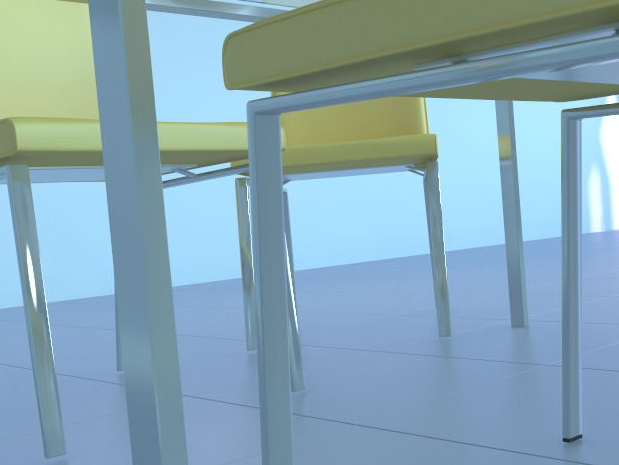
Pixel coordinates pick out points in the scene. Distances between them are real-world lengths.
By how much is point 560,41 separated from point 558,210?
5057 mm

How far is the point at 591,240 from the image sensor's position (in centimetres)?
460

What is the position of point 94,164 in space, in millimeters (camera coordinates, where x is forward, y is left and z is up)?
(1182, 278, 88)

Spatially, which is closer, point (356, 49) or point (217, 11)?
point (356, 49)

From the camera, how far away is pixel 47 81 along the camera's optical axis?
1443mm

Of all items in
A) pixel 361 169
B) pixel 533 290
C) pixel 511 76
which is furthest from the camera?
pixel 533 290

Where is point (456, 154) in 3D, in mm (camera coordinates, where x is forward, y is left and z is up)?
(4810, -803, 426)

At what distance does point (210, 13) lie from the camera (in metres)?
1.26

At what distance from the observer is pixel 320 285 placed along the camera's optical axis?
314 centimetres

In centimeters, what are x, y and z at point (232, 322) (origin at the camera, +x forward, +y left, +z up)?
(221, 19, -22)

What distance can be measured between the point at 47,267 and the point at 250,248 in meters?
1.98

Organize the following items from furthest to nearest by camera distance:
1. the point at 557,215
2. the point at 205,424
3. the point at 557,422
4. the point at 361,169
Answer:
1. the point at 557,215
2. the point at 361,169
3. the point at 205,424
4. the point at 557,422

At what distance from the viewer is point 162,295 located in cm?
46

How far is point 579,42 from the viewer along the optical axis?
0.41 meters

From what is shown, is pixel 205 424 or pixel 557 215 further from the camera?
pixel 557 215

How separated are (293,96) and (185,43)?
11.1 feet

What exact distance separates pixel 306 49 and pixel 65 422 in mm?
802

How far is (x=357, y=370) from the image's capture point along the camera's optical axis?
138 centimetres

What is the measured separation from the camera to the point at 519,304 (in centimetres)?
168

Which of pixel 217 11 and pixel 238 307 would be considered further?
pixel 238 307

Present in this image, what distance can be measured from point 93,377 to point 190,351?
0.83 feet

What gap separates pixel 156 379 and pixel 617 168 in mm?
5735

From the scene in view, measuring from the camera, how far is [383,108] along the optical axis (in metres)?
2.01
